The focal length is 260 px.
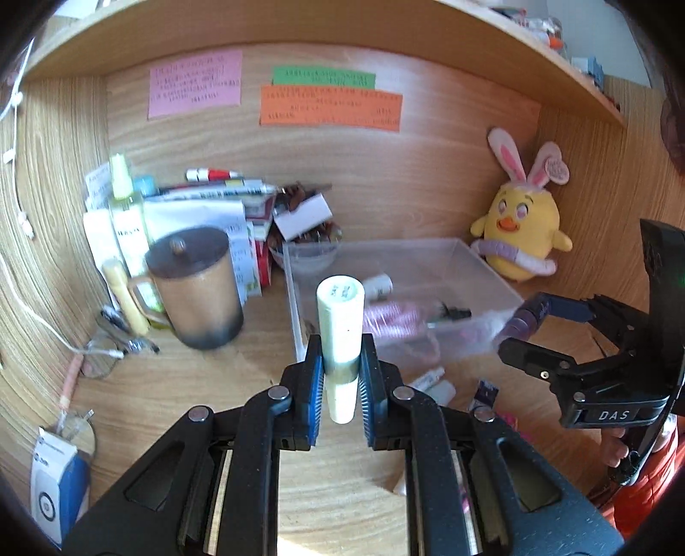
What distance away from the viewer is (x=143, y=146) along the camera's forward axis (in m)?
0.277

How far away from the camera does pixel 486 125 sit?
36.6 centimetres

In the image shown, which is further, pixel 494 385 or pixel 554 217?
pixel 554 217

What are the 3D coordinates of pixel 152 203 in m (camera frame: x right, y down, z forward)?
(-0.198, -0.077, 0.214)

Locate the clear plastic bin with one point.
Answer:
[296,317]

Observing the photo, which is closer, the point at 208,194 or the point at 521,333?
the point at 521,333

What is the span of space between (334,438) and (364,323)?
11.2cm

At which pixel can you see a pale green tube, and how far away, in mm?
(341,321), 89 mm

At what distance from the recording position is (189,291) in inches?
8.18

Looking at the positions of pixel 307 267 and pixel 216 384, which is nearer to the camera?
pixel 216 384

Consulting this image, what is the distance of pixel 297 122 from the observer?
12.82 inches

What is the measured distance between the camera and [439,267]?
0.388 metres

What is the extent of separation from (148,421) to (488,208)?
2.104ft

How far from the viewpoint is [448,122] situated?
0.359 meters

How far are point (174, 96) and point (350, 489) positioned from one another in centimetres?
50.0

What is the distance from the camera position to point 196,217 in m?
0.241

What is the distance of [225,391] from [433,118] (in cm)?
47.1

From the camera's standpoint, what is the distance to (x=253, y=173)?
35.4 centimetres

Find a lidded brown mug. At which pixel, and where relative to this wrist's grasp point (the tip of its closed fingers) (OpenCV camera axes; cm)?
(197, 287), offset (-12.9, -2.6, 8.0)

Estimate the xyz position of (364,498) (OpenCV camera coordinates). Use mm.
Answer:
(17, 175, 154)

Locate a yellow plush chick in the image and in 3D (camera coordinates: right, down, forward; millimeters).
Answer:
(518,231), at (290, -75, 359)
